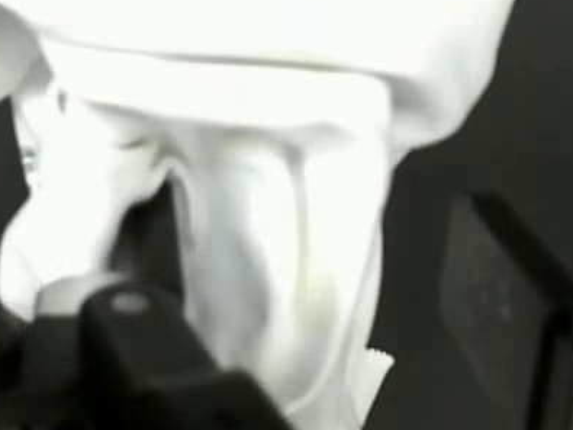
Prompt: What is the distance between the camera and the spot at pixel (119, 35)?
Response: about 14.2cm

Prompt: Judge whether the spot at pixel (296, 201) lies more than 30cm away from the camera.
Response: no

Prompt: depth from camera for the spot at pixel (501, 272)
Response: about 15.7cm

Prompt: what is distance of the spot at pixel (480, 387) to the camera
Response: about 44.5cm

Prompt: Report the point-to-point distance between the spot at pixel (270, 13) and the spot at pixel (501, 272).
Response: about 4.9cm

Prompt: distance from camera to the spot at pixel (270, 13)?
Response: about 14.5cm

